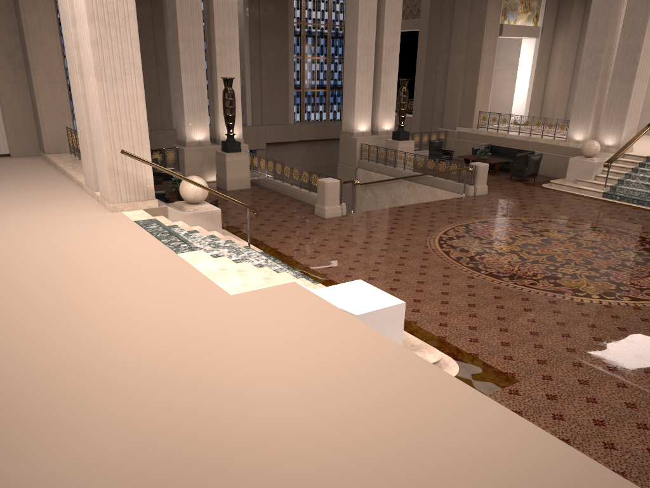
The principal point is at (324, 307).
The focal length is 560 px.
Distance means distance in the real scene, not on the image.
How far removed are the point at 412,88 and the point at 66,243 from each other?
24.8m

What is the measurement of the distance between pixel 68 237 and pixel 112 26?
3.07 m

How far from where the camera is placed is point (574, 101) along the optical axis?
16882 mm

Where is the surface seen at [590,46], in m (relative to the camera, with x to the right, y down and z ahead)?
(7.66, -7.53, 16.12)

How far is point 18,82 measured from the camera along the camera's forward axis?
42.2 feet

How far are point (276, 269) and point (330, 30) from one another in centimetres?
2040

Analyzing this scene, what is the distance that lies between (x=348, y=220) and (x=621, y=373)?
23.6ft

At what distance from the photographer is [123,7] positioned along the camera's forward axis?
7877 millimetres

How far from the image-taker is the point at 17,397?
13.0 ft

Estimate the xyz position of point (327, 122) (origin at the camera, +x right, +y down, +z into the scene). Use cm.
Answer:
(10, -841, 2541)

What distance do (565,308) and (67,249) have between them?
684 centimetres

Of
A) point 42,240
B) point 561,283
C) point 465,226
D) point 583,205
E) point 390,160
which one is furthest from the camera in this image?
point 390,160

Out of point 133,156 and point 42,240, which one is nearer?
point 42,240

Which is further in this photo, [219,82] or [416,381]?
[219,82]

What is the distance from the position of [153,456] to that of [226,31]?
14457 mm

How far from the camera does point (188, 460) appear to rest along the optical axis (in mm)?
3361

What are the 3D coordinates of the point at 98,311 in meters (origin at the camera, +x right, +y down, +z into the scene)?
(-2.16, 0.03, 5.32)

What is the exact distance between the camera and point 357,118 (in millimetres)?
18367

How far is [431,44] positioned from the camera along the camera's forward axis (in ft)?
69.9

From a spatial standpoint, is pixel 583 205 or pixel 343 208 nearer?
pixel 343 208

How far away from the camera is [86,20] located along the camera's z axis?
7.71m

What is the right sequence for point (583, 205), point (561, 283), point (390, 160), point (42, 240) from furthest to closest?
point (390, 160) > point (583, 205) > point (561, 283) > point (42, 240)

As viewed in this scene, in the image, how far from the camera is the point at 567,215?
13186 mm
